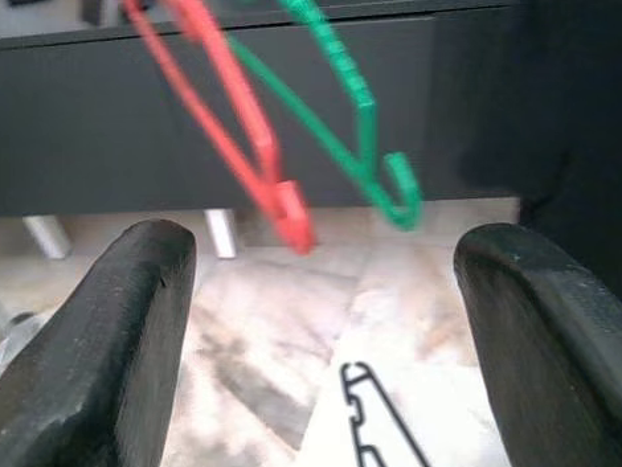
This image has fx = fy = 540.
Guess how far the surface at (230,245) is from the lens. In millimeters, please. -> It's roughly 1093 mm from the lens.
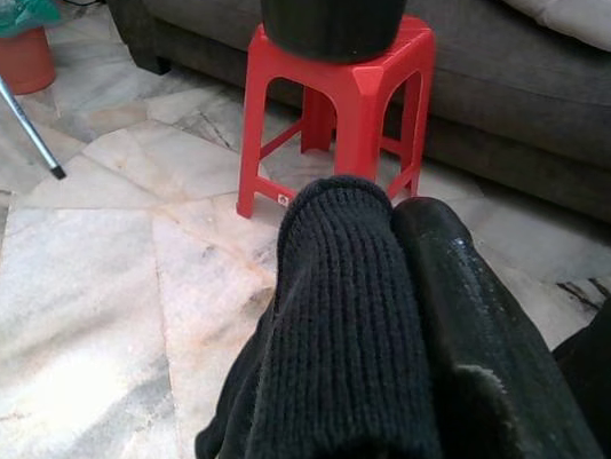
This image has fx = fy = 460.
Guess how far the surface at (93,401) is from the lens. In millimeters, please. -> It's roughly 783 mm from the lens.
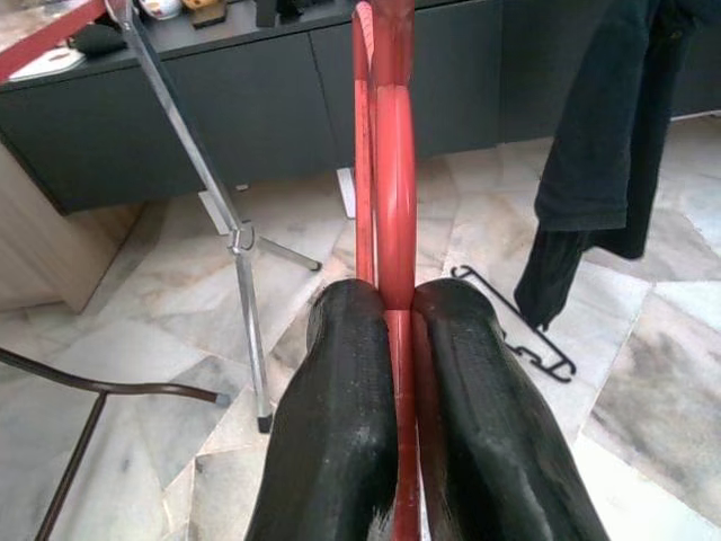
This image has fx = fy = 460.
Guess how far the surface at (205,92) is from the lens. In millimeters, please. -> It's roughly 964 mm from the lens.
